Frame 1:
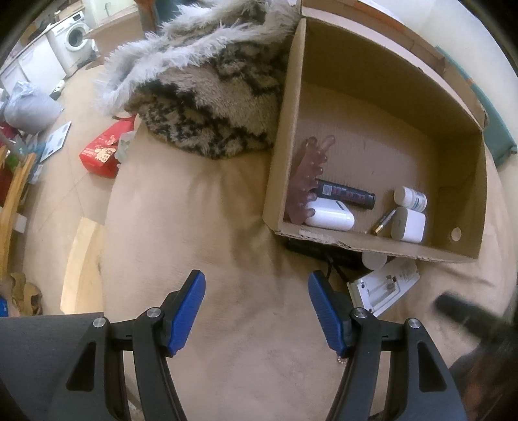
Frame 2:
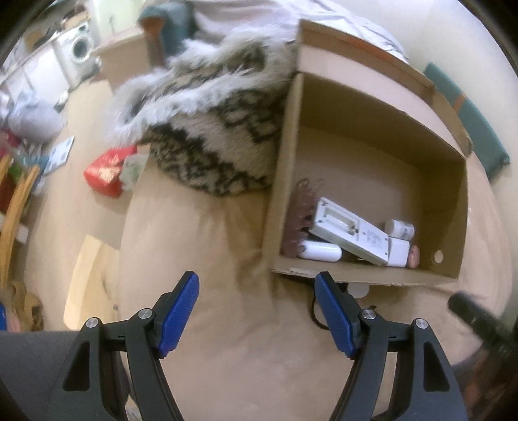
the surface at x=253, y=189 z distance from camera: 26.3 cm
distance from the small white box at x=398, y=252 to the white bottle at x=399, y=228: 3.4 cm
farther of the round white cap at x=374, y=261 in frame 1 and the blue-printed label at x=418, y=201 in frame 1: The blue-printed label
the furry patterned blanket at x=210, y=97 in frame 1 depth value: 16.7 cm
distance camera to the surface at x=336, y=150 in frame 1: 20.7 cm
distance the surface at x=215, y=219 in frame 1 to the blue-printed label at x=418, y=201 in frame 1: 24.6 cm
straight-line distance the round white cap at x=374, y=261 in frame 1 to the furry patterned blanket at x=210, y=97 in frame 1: 22.6 cm
